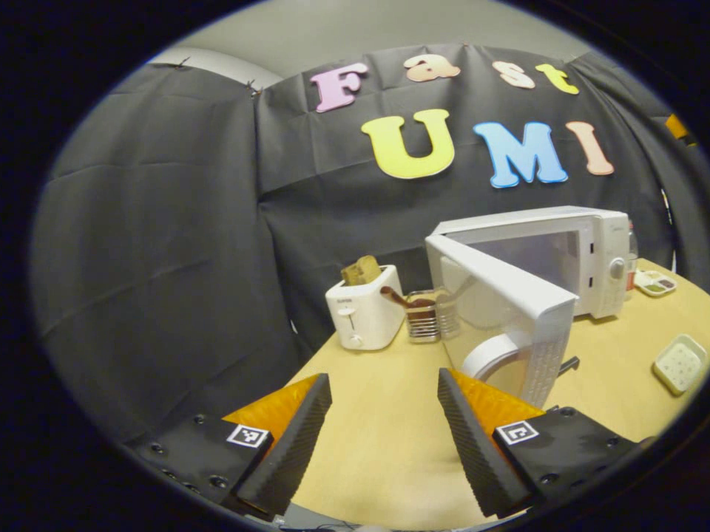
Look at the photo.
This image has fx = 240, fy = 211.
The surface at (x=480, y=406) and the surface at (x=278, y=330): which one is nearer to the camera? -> The surface at (x=480, y=406)
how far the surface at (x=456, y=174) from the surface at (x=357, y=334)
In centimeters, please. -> 71.5 centimeters
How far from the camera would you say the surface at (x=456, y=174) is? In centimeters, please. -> 75.8 centimeters
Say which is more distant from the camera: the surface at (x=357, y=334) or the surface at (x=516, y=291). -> The surface at (x=357, y=334)
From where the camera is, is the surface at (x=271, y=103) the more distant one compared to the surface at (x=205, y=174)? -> Yep
